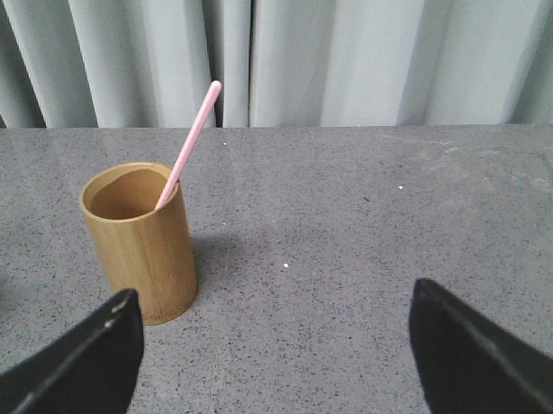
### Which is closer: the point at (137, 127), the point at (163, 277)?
the point at (163, 277)

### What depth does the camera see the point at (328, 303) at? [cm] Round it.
about 43cm

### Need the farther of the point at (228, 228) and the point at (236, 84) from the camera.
the point at (236, 84)

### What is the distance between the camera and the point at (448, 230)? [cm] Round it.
about 52cm

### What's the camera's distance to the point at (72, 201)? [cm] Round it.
about 56cm

